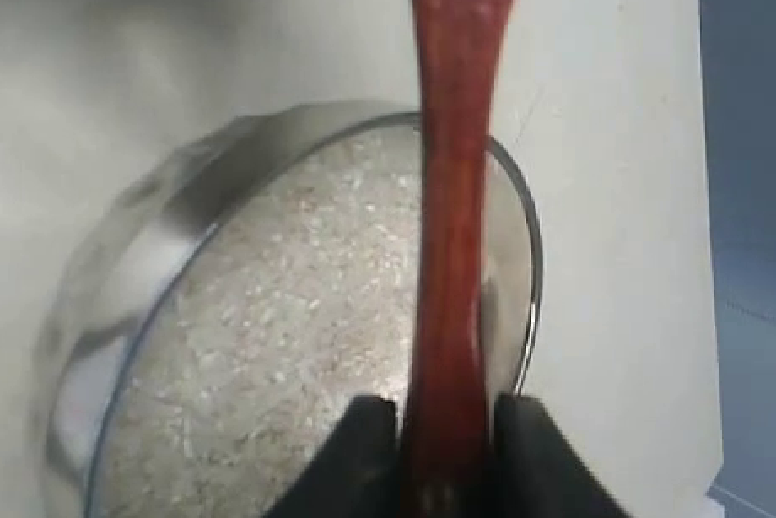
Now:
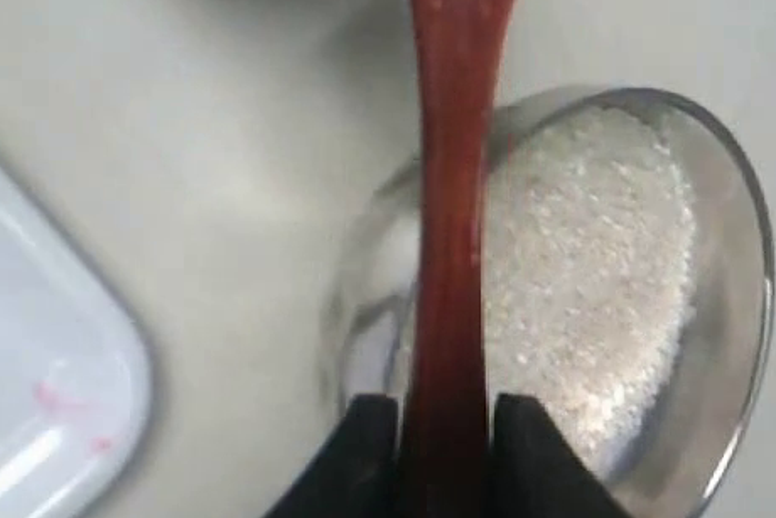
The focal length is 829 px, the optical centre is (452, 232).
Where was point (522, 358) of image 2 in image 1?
[280, 375]
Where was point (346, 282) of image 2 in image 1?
[74, 302]
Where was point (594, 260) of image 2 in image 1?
[366, 271]
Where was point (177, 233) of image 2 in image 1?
out of view
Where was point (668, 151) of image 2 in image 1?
hidden
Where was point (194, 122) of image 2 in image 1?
out of view
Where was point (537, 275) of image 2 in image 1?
[303, 288]
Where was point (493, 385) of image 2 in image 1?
[246, 405]
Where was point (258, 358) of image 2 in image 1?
out of view
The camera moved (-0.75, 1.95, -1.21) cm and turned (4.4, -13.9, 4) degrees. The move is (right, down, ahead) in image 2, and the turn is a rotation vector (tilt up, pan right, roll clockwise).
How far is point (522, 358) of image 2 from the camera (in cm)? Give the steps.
In image 1: (280, 375)
Lens distortion: small
Corrected for the turn = (280, 375) rotated by (-4.4, 13.9, -4) degrees = (495, 443)
Shift in y = 443 - 358 = 85 px
Pixels from centre = 443 - 232 = 211 px
Depth = (focal length * move down - pixels from centre * move ahead) / shift = (829 * 1.95 - 211 * (-1.21)) / 85 = (1616.55 - (-255.31)) / 85 = 1871.86 / 85 = 22.0 cm
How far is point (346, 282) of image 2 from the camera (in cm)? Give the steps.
In image 1: (74, 302)
Lens distortion: small
Corrected for the turn = (74, 302) rotated by (-4.4, 13.9, -4) degrees = (302, 377)
Shift in y = 377 - 282 = 95 px
Pixels from centre = 377 - 232 = 145 px
Depth = (focal length * move down - pixels from centre * move ahead) / shift = (829 * 1.95 - 145 * (-1.21)) / 95 = (1616.55 - (-175.45)) / 95 = 1792 / 95 = 18.9 cm
